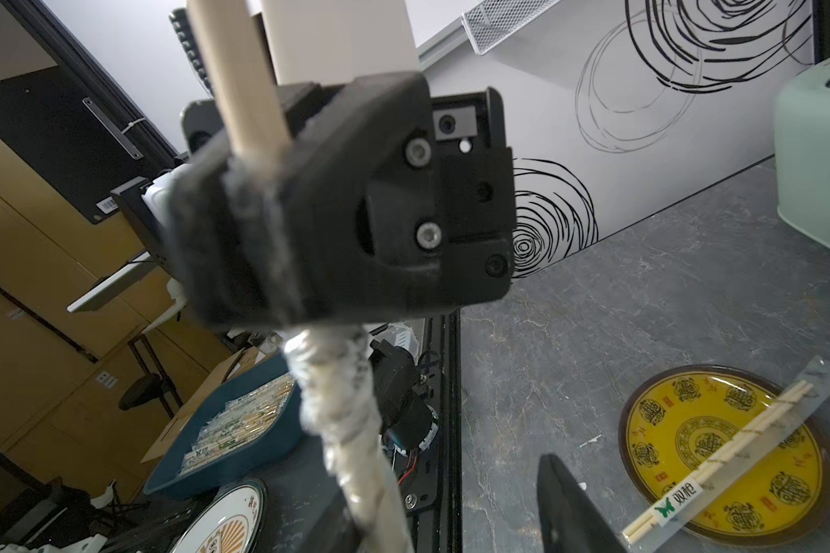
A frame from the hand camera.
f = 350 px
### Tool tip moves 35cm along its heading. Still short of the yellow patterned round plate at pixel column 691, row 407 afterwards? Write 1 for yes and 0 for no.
0

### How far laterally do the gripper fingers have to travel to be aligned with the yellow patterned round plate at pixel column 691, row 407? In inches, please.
Something like 9in to the right.

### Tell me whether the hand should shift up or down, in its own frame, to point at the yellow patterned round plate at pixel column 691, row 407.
It's down.

